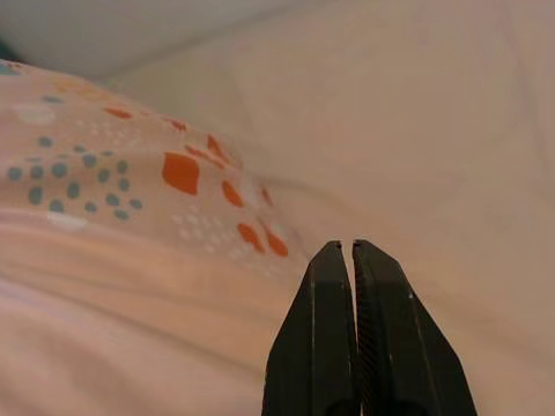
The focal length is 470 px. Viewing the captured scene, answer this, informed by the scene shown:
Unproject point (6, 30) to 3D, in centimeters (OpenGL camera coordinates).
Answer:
(-53.4, 35.1, -95.1)

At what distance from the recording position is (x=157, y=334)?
178mm

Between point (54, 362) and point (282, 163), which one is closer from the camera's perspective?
point (54, 362)

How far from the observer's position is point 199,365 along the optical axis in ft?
0.569

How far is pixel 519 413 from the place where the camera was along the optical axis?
0.338m

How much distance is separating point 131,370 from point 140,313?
0.080 ft

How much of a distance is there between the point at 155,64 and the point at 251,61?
8.92 inches

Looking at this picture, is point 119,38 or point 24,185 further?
point 119,38

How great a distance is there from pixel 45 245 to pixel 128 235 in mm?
33

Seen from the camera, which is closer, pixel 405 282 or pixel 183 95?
pixel 405 282

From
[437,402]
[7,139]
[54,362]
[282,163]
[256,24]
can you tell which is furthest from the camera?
[256,24]

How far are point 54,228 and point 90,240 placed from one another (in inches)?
0.64

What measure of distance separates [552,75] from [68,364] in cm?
54.3

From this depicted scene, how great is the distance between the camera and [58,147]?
0.248 m

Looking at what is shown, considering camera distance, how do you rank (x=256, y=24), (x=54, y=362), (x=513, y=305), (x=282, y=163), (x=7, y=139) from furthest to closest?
(x=256, y=24) > (x=282, y=163) > (x=513, y=305) > (x=7, y=139) > (x=54, y=362)

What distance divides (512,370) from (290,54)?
0.622 metres

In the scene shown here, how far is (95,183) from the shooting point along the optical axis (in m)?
0.230

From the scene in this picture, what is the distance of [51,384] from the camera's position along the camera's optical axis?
164 mm

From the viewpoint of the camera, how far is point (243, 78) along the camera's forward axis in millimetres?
821

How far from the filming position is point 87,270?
0.634 feet

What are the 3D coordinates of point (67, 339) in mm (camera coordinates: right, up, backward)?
(-74, -46, -170)

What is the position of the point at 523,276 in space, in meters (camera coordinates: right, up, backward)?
(0.210, -0.059, -0.387)

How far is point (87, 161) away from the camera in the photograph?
0.241m
